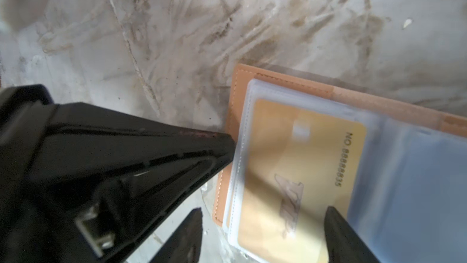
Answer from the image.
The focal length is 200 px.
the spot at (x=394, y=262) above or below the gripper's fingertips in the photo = below
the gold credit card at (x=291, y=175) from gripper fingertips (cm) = 2
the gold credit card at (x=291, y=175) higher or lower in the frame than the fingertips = higher
